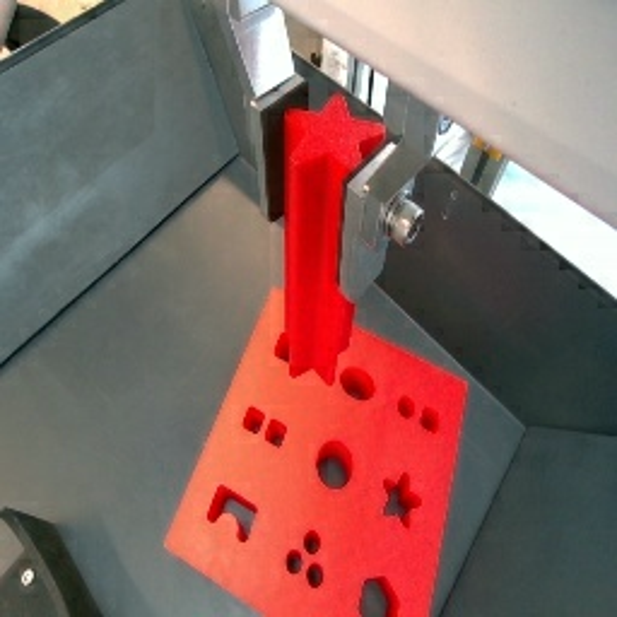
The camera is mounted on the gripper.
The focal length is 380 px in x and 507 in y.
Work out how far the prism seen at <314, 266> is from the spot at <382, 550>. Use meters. It comes to 0.264 m.
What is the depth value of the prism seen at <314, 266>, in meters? It's 0.151 m away.
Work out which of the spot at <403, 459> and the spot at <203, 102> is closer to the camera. The nearer one is the spot at <403, 459>.
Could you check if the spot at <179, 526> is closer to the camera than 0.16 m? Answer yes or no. no
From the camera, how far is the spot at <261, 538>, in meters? The spot at <261, 538> sits about 0.338 m away.
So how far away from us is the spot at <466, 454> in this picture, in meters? The spot at <466, 454> sits about 0.418 m away.
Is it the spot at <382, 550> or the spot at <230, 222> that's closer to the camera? Should be the spot at <382, 550>.
